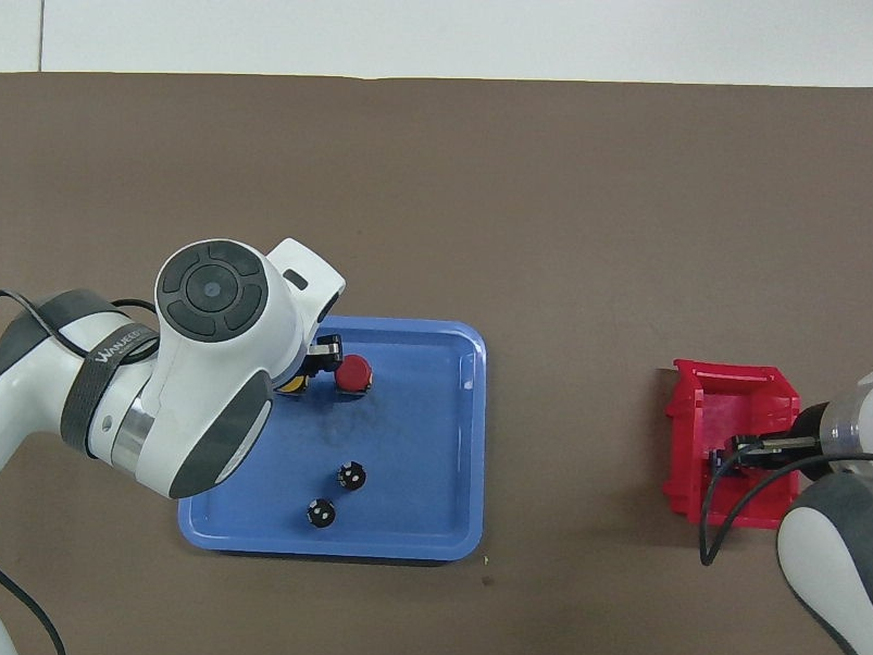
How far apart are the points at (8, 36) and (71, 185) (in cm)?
20.9
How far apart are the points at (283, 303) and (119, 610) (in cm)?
50.0
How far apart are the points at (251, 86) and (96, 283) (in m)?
0.30
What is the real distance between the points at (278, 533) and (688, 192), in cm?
62.7
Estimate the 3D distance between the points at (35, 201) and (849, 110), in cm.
97.9
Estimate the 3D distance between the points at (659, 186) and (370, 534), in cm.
53.4
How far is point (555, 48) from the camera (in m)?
0.91
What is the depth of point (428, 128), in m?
0.89
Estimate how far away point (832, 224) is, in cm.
88.1
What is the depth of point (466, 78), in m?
0.90
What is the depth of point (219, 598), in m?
0.84
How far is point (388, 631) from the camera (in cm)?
82.6
